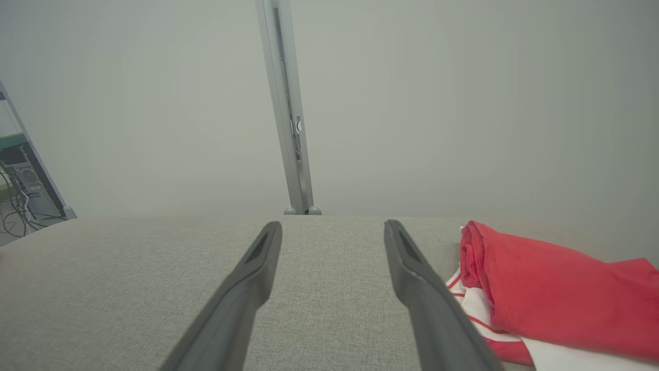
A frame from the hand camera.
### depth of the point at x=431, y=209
699 mm

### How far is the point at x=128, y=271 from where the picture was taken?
331 mm

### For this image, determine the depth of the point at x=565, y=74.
508 mm

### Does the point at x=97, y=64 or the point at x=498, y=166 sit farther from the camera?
The point at x=97, y=64

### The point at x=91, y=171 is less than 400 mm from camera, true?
No

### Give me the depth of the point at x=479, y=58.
537 mm

